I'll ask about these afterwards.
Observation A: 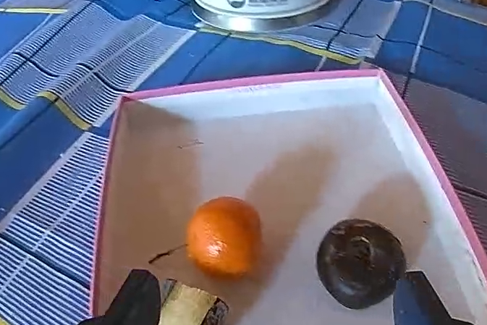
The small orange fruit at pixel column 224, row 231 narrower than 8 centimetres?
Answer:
yes
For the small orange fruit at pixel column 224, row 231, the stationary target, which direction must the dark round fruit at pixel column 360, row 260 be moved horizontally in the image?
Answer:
left
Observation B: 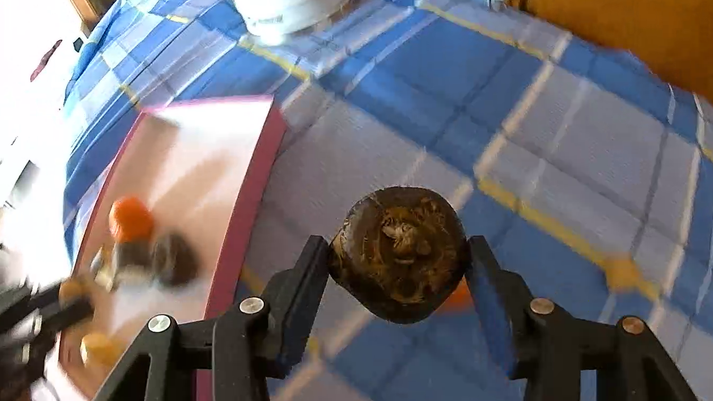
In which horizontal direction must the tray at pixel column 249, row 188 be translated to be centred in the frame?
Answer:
right
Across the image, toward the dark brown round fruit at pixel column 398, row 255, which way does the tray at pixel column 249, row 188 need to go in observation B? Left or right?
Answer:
right
